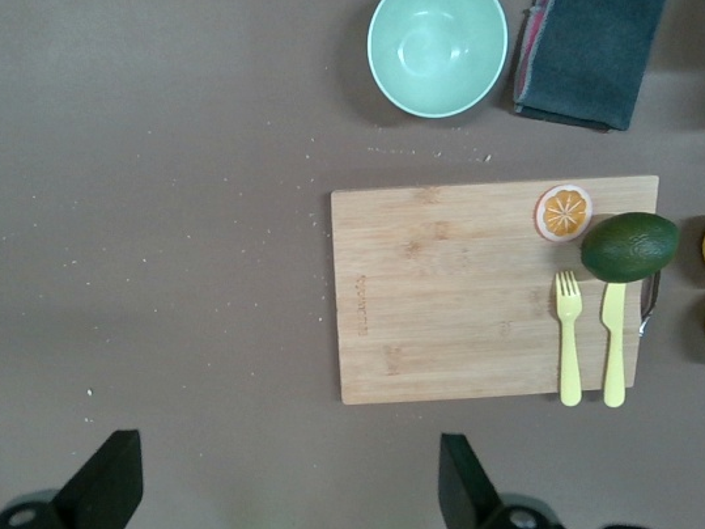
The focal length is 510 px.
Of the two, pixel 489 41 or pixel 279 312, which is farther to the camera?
pixel 279 312

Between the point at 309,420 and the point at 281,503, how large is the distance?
0.397 ft

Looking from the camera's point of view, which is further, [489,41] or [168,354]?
[168,354]

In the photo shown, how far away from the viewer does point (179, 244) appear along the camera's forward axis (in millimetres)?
519

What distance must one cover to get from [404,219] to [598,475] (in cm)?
40.4

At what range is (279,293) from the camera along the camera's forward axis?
53.9cm

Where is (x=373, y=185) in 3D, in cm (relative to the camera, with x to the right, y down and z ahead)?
(2.1, -8.0, 51.3)

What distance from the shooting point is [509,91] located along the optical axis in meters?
0.496

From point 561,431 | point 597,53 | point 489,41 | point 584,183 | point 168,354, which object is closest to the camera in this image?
point 489,41

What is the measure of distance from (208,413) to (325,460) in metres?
0.148

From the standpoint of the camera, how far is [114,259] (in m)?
0.519

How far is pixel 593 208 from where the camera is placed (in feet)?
1.686

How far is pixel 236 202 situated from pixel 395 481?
380 mm

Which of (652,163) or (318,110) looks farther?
(652,163)

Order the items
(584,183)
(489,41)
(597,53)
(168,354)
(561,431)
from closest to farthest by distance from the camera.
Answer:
(489,41)
(597,53)
(584,183)
(168,354)
(561,431)

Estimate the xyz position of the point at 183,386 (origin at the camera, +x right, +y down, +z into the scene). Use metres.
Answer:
(-0.191, 0.138, 0.563)

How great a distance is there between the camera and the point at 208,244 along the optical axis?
520 millimetres

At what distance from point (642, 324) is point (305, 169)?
0.401 metres

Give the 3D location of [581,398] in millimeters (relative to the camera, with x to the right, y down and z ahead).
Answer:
(262, 154, 592)

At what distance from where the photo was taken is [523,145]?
1.675 feet

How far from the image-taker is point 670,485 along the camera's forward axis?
2.073ft

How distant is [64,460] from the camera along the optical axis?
1.903 ft

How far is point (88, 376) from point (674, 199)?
65.8 cm
